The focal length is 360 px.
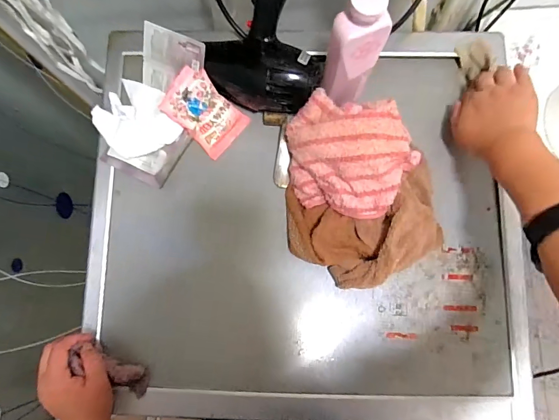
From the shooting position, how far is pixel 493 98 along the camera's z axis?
1.538ft

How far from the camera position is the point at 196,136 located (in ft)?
1.69

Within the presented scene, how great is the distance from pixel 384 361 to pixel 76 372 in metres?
0.38

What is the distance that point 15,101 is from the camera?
66.6cm

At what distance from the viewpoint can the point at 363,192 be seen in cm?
45.3

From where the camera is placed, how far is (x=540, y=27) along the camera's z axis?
2.347ft

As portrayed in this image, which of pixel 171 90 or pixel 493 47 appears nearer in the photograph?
pixel 171 90

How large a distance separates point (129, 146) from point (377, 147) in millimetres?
333

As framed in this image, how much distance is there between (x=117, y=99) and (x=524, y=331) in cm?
62.9

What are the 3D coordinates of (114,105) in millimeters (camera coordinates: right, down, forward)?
(-231, -143, 503)

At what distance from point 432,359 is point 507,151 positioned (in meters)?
0.27

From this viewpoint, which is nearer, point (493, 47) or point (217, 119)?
point (217, 119)

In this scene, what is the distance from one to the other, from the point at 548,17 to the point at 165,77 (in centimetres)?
71.6

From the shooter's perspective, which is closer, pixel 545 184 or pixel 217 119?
pixel 545 184

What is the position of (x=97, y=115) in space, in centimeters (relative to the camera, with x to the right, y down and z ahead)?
(-25.3, -13.0, 49.8)

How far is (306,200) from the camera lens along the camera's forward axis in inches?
19.06

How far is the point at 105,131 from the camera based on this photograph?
499mm

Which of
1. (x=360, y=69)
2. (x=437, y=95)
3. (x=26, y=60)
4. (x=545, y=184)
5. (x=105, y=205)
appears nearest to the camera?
(x=545, y=184)

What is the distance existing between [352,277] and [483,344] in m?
0.20

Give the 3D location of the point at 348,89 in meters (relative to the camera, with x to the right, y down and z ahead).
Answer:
(0.086, -0.152, 0.477)

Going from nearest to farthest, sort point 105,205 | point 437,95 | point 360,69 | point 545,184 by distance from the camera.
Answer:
1. point 545,184
2. point 360,69
3. point 105,205
4. point 437,95

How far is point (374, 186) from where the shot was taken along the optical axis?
0.45 metres

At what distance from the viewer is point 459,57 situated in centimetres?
55.6
